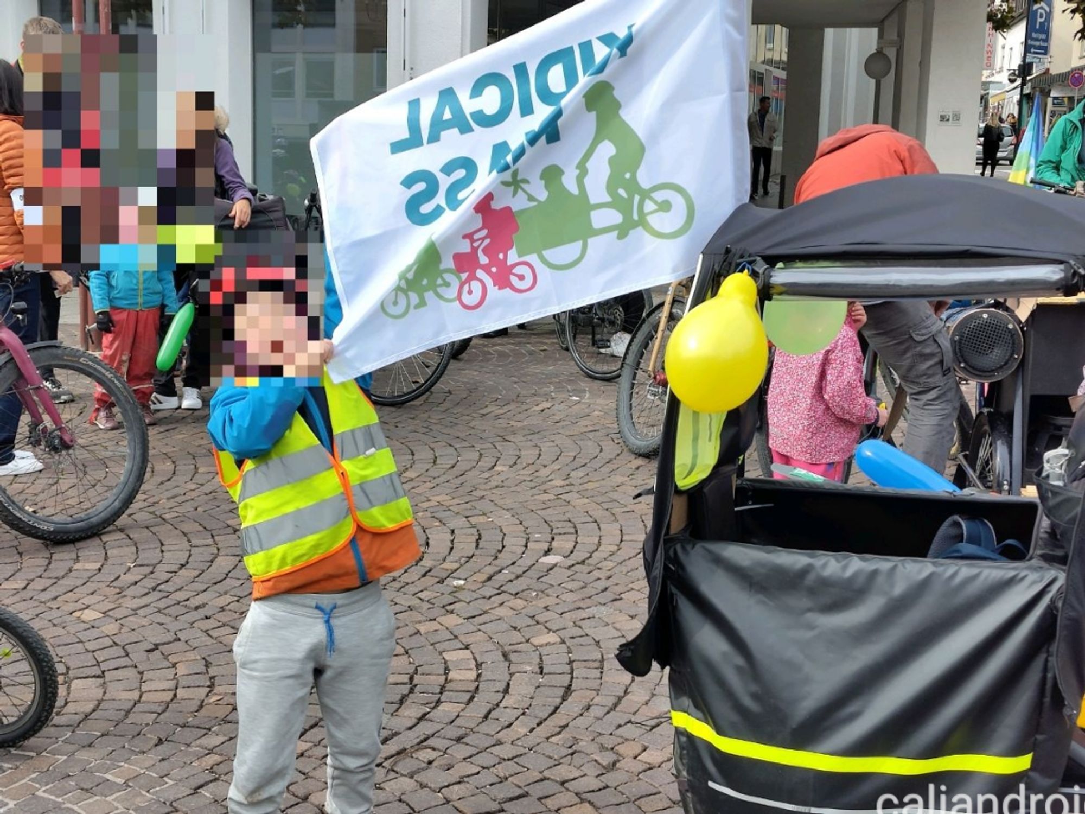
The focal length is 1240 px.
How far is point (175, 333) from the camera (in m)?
6.414
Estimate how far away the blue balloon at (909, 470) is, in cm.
392.8
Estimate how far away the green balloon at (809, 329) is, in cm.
362.9
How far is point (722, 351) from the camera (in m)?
2.600
